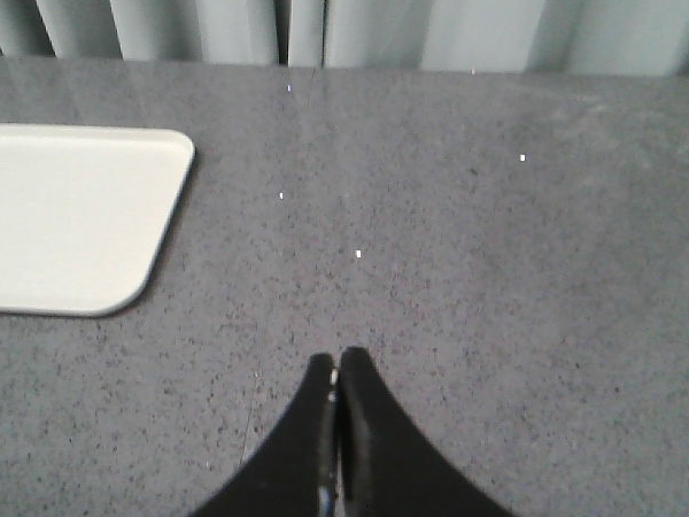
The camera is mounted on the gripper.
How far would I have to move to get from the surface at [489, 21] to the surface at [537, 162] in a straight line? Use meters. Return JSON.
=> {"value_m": 0.194}
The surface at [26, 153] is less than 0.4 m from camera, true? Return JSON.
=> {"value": false}
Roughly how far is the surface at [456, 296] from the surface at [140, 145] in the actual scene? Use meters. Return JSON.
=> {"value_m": 0.333}
